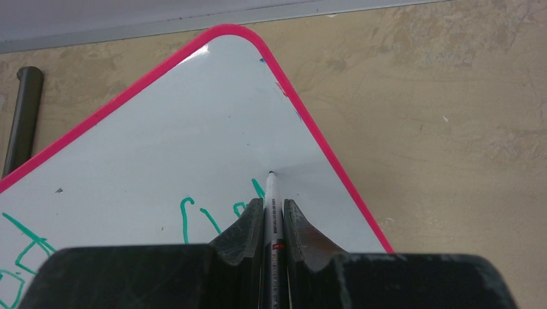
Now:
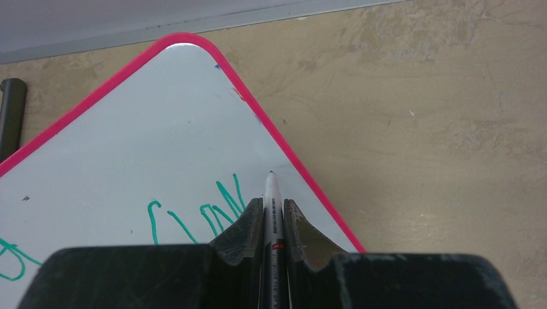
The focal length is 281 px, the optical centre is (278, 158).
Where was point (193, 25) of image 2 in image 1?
[217, 18]
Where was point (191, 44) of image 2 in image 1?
[237, 36]
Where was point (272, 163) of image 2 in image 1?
[314, 168]
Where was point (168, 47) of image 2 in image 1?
[214, 38]
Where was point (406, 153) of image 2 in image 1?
[438, 160]
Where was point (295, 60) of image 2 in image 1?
[324, 59]
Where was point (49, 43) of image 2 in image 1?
[68, 32]
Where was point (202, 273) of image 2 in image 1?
on the gripper
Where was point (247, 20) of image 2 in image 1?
[274, 15]
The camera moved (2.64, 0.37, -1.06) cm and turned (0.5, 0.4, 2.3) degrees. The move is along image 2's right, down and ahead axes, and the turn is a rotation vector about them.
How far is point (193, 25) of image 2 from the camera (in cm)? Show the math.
Same point in image 1: (217, 18)
Lens distortion: small
Corrected for the turn = (217, 18) rotated by (-0.5, -0.4, -2.3) degrees = (210, 23)
Shift in x = 210 − 193 = 17 px
Pixels from centre = 210 − 278 = -68 px
Depth = (focal length × move right − pixels from centre × move ahead) / shift = (281 × 2.64 − (-68) × (-1.06)) / 17 = (741.84 − 72.08) / 17 = 669.76 / 17 = 39.4 cm
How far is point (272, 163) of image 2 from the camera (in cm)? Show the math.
Same point in image 1: (314, 168)
Lens distortion: small
Corrected for the turn = (314, 168) rotated by (-0.5, -0.4, -2.3) degrees = (312, 169)
Shift in x = 312 − 272 = 40 px
Pixels from centre = 312 − 278 = 34 px
Depth = (focal length × move right − pixels from centre × move ahead) / shift = (281 × 2.64 − 34 × (-1.06)) / 40 = (741.84 − (-36.04)) / 40 = 777.88 / 40 = 19.4 cm
